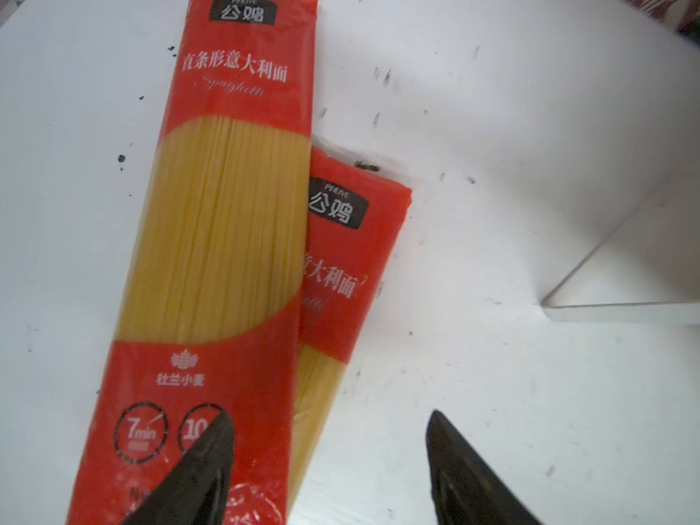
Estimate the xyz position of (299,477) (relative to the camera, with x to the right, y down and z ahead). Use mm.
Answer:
(-26, 101, 149)

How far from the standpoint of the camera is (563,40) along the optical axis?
0.933 ft

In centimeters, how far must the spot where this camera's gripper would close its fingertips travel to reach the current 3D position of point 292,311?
5.9

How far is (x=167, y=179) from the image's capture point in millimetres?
143

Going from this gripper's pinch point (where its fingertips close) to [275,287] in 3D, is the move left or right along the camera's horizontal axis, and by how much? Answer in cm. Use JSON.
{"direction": "left", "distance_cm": 2.9}

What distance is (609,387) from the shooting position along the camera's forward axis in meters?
0.230

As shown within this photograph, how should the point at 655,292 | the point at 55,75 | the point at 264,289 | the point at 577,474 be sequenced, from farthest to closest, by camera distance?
the point at 655,292
the point at 577,474
the point at 55,75
the point at 264,289

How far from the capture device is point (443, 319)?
8.14 inches

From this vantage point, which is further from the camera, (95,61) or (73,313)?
(95,61)

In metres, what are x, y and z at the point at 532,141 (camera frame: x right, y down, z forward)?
(0.148, -0.093, 0.253)

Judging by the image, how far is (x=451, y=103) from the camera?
0.240m

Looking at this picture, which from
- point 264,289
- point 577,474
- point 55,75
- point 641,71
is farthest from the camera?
point 641,71

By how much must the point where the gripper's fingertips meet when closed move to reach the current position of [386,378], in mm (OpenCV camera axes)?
(30, 19, 95)

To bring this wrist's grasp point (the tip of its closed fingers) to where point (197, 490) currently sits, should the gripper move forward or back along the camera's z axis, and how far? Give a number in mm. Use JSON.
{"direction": "back", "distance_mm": 27}

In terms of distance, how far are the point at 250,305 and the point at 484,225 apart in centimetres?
17.8

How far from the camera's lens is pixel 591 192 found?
0.259m

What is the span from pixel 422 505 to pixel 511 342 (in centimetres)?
11.4

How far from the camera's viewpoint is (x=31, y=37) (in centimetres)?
17.0

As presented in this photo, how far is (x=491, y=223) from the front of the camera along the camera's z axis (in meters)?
0.229

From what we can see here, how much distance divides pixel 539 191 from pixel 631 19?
0.230 meters

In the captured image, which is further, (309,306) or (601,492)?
(601,492)

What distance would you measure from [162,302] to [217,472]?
76 mm

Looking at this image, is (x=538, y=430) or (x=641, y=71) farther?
(x=641, y=71)

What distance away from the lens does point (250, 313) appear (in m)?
0.136

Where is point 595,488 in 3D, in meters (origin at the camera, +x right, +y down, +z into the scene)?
(0.162, 0.141, 0.213)

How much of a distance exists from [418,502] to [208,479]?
0.511ft

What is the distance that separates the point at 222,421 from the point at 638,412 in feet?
0.956
